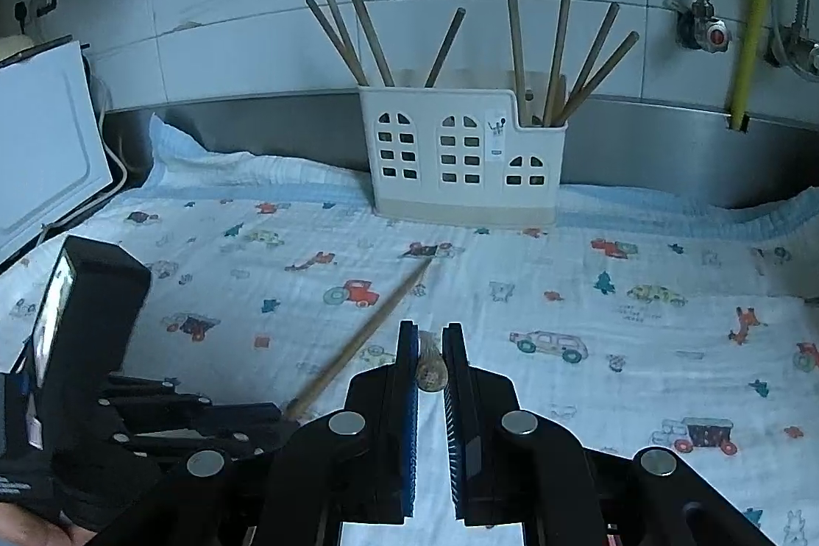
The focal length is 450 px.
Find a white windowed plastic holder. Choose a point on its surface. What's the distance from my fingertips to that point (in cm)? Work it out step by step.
Where the fingertips would meet: pixel (427, 347), depth ≈ 12.9 cm
White windowed plastic holder: pixel (452, 155), depth ≈ 41.8 cm
Forward = object depth - fingertip depth = 41.8 - 12.9 = 28.9 cm
Right of the fingertips ≈ 2.6 cm
Down from the fingertips ≈ -9.9 cm
Straight-line distance = √(forward² + right² + down²) = √(28.9² + 2.6² + (-9.9)²) = 30.7 cm
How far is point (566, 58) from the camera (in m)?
0.46
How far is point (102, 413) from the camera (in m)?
0.13
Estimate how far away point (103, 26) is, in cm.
55.7
